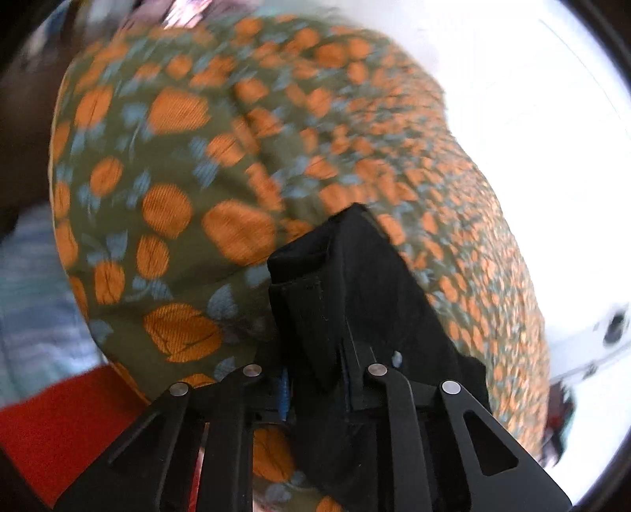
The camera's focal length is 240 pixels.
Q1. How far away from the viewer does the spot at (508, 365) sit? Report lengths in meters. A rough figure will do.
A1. That's 0.37 m.

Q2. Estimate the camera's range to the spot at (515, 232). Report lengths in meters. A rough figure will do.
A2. It's roughly 1.29 m from the lens.

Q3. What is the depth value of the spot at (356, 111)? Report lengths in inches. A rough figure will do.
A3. It's roughly 16 in from the lens.

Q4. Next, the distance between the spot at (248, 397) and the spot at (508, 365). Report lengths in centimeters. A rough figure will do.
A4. About 58 cm, straight-line.

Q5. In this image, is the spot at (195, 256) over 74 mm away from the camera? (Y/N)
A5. Y

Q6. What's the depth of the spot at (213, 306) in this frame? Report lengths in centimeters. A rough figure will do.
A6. Roughly 13 cm.

